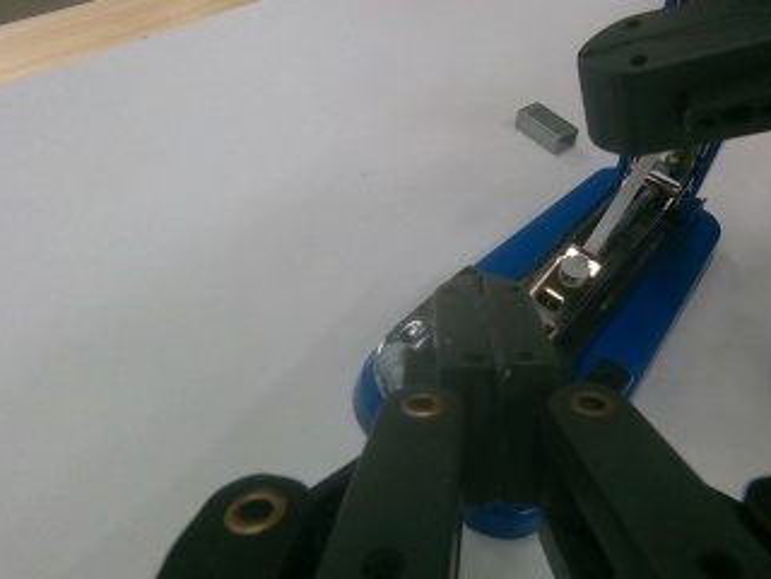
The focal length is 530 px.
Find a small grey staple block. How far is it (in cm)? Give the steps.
Position in the image: (545, 126)
Endpoints: (522, 112), (570, 144)
Apparent span = sqrt((570 - 522)**2 + (144 - 112)**2) = 58 px
Physical span ~ 2.4 cm
Distance = focal length * physical span / apparent span = 530 * 2.4 / 58 = 21.9 cm
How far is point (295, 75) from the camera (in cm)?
23.4
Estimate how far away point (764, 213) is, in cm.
20.2
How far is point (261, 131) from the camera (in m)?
0.205
